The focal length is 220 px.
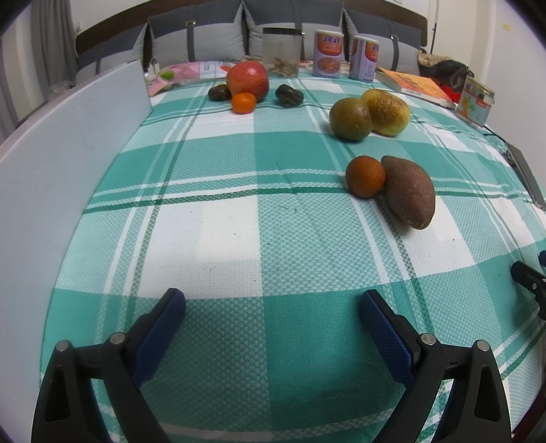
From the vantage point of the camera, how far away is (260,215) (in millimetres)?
149

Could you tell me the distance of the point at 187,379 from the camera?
8.2 cm

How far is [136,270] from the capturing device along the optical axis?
0.121 metres

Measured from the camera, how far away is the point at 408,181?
12.8 centimetres

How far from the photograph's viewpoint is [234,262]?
0.416ft

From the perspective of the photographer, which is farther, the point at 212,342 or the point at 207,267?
the point at 207,267

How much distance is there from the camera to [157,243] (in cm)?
13.5

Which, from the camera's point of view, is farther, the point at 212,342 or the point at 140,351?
the point at 212,342

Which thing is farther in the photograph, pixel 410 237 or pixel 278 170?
pixel 278 170

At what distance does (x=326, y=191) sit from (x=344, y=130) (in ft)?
0.287

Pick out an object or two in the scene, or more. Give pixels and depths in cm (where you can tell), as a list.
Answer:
- small tangerine [243,103]: 25.2 cm
- white board [56,171]
- brown sweet potato [410,191]: 12.4 cm
- yellow fruit [389,112]: 20.8 cm
- red pomegranate [248,79]: 25.4 cm
- green-and-white checked cloth [273,222]: 14.5 cm

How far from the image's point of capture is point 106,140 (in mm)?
189

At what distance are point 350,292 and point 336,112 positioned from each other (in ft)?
0.577

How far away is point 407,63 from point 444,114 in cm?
104.9

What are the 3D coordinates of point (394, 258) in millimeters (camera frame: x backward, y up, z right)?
(-127, -23, 78)

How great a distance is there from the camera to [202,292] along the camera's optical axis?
11.4 centimetres

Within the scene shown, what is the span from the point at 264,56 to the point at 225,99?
0.638ft

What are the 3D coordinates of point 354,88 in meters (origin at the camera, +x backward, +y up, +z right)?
(-0.377, 0.274, 0.167)
